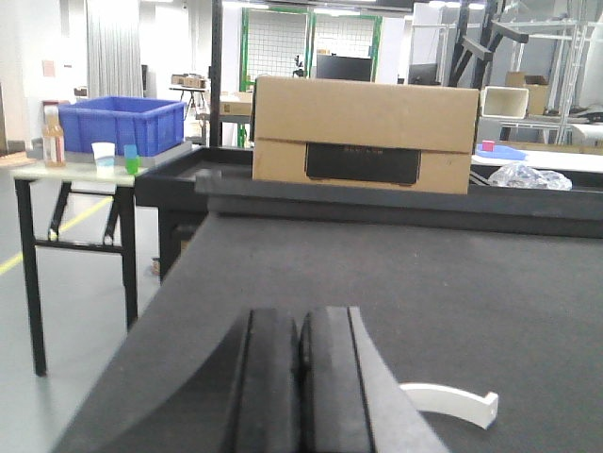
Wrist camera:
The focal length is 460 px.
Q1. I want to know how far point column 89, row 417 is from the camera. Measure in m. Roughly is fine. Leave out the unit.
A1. 0.4

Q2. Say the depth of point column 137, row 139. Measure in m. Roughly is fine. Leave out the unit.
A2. 1.5

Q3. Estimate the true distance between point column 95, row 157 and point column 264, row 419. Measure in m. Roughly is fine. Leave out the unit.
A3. 1.5

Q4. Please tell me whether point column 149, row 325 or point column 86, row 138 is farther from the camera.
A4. point column 86, row 138

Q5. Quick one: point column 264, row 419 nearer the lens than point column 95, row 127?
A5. yes

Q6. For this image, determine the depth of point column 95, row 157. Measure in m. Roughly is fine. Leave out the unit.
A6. 1.5

